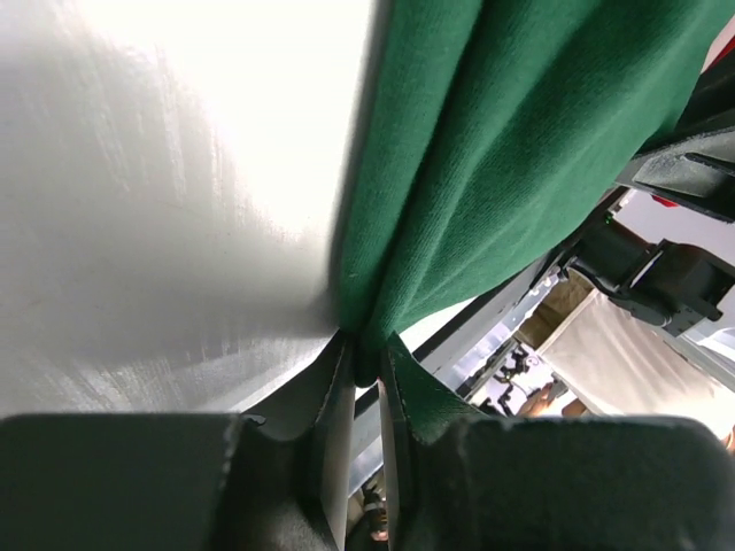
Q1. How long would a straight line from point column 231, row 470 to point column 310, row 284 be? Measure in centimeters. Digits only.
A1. 7.9

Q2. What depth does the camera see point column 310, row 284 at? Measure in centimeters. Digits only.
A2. 11.3

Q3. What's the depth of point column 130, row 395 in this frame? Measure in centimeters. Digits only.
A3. 9.1

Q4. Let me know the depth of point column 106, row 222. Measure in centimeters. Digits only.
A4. 6.0

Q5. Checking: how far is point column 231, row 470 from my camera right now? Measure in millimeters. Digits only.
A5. 36

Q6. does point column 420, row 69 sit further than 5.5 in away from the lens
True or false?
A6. false

